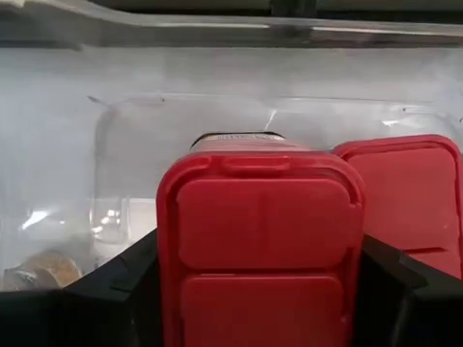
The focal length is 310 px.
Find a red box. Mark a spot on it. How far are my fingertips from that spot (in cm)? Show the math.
Where the fingertips would meet: pixel (253, 227), depth ≈ 10.9 cm
Red box: pixel (260, 200), depth ≈ 7.0 cm
Forward = object depth - fingertip depth = 7.0 - 10.9 = -3.9 cm
Right of the fingertips ≈ -0.2 cm
Down from the fingertips ≈ -1.3 cm
Distance = √(forward² + right² + down²) = √((-3.9)² + (-0.2)² + (-1.3)²) = 4.1 cm
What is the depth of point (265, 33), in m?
0.187
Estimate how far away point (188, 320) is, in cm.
7.3
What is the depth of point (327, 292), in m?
0.073
